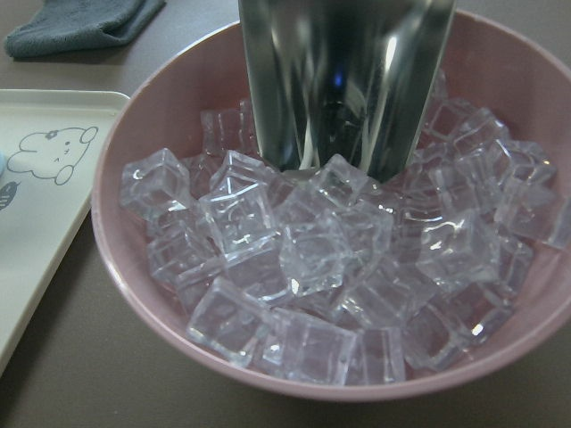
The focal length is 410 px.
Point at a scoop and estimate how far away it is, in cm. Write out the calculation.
Location: (342, 71)
Edge pixels: (251, 90), (429, 90)
Span in the image = 429 - 251 = 178 px
Actual span ≈ 7.8 cm
Distance = focal length × actual span / span in the image = 410 × 7.8 / 178 = 18.0 cm
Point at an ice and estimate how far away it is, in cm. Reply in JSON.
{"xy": [155, 182], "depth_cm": 18.5}
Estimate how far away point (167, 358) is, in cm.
22.0
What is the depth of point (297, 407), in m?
0.198
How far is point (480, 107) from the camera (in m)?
0.214
